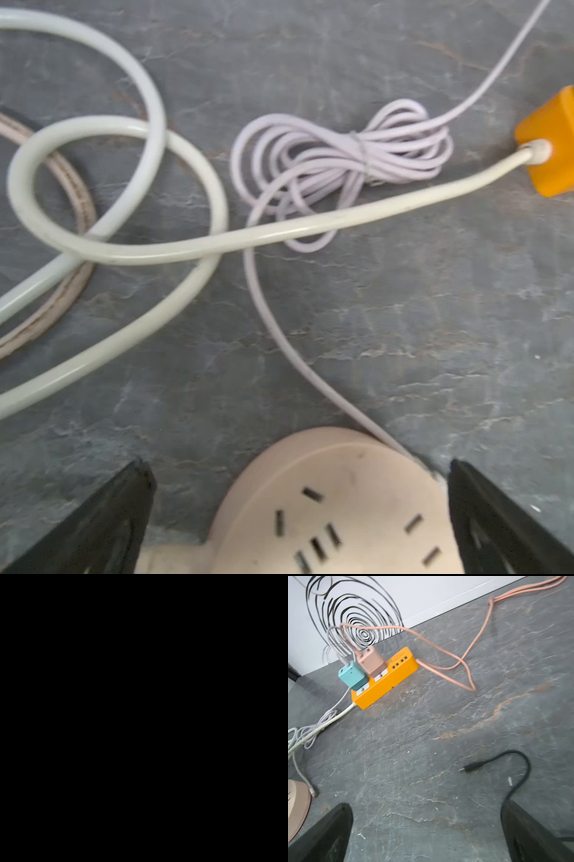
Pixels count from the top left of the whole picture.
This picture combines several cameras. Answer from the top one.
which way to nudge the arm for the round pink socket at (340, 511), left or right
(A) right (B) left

A

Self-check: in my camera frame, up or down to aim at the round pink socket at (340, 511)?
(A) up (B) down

B

